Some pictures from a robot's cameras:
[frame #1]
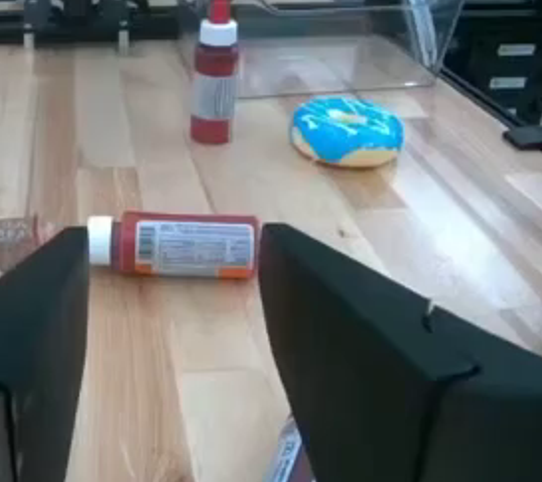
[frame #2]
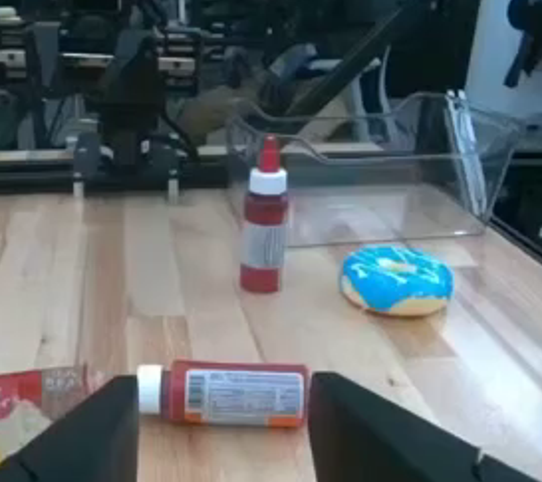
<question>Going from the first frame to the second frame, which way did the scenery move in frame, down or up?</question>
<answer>down</answer>
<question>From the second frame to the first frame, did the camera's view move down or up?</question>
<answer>down</answer>
